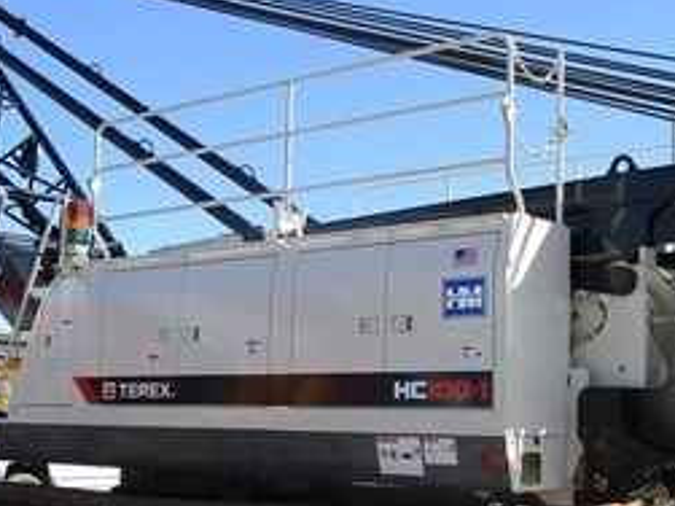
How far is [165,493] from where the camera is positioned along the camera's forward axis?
26.0 ft

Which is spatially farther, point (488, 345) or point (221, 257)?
point (221, 257)

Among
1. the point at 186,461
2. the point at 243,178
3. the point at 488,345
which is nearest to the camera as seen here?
the point at 488,345

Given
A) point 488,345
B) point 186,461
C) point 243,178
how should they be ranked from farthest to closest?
point 243,178 > point 186,461 > point 488,345

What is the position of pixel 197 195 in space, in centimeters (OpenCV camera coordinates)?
(-124, -51, 1124)

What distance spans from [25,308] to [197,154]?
2.08m

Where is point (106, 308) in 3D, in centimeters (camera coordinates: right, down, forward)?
(-149, 36, 811)

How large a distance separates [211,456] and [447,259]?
6.36 ft

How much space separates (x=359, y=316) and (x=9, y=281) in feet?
37.7

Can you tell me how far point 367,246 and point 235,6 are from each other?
6.36 meters

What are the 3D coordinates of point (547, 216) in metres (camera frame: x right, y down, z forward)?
(1.23, -0.21, 7.36)

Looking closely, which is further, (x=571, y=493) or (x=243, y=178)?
(x=243, y=178)

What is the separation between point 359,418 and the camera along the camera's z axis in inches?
258

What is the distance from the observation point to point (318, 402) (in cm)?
675

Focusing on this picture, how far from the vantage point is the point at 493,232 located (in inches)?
245

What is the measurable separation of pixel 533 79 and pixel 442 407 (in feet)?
6.28

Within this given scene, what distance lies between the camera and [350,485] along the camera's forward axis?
7265mm

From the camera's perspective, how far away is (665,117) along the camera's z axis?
27.5 feet

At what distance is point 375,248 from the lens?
265 inches

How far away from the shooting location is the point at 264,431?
6932 millimetres

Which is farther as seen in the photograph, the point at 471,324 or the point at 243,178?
the point at 243,178

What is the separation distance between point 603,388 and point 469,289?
86cm

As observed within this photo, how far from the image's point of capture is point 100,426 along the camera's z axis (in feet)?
26.1
